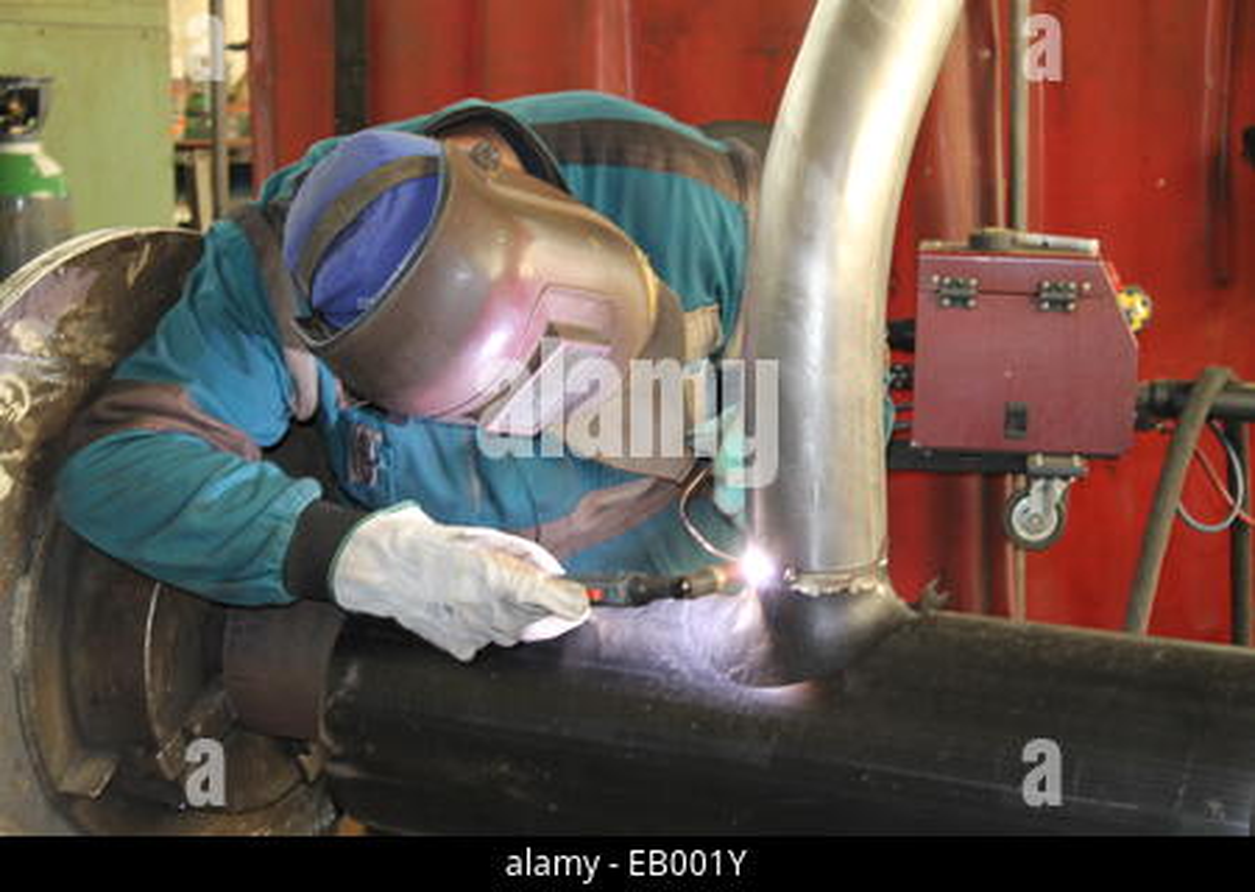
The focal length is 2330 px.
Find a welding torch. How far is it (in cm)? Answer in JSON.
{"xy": [656, 586], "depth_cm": 188.4}
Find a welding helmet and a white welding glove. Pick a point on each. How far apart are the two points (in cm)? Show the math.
Welding helmet: at (464, 282), depth ≈ 183.0 cm
White welding glove: at (455, 583), depth ≈ 196.1 cm
Offset across the image ≈ 24.5 cm
Depth offset = 196.1 - 183.0 = 13.1 cm
Total distance = √(offset across the image² + depth offset²) = √(24.5² + 13.1²) = 27.8 cm
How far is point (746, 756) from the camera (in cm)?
178.2
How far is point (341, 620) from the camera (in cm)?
207.6
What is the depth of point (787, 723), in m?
1.777
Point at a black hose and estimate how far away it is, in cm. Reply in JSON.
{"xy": [1169, 497], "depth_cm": 252.3}
